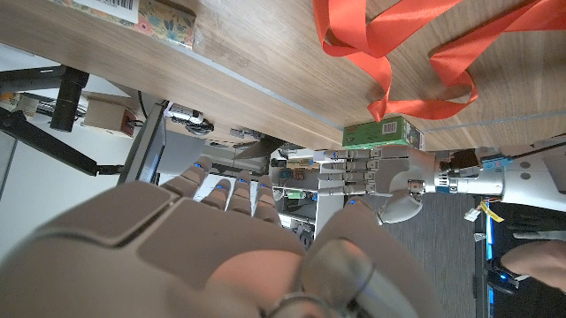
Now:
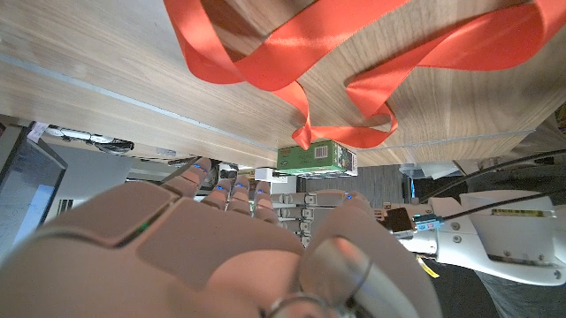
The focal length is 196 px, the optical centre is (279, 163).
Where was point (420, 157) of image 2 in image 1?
[501, 139]
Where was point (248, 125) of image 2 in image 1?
[326, 101]
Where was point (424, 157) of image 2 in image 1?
[507, 139]
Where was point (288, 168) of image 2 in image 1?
[354, 144]
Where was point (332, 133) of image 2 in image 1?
[405, 108]
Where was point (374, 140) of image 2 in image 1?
[449, 112]
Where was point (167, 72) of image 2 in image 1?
[283, 54]
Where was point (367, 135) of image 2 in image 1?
[442, 108]
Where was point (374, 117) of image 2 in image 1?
[452, 87]
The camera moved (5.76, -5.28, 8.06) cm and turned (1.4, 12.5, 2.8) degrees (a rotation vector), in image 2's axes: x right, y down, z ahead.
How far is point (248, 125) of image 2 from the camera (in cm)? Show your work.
In image 1: (326, 101)
Lens distortion: small
Without the rotation = (326, 101) rotated by (-1.4, -12.5, -2.8) degrees = (279, 107)
Shift in x = 279 − 248 = 31 px
Pixels from centre = 279 − 279 = 0 px
Depth = (focal length × move right − pixels from centre × move ahead) ÷ shift = (196 × 5.76 − 0 × 8.06) ÷ 31 = (1128.96 − 0) ÷ 31 = 1128.96 ÷ 31 = 36.4 cm
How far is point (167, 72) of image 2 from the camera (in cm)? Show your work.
In image 1: (283, 54)
Lens distortion: small, but non-square pixels can throw off triangulation
Depth by eye ≈ 21.7 cm
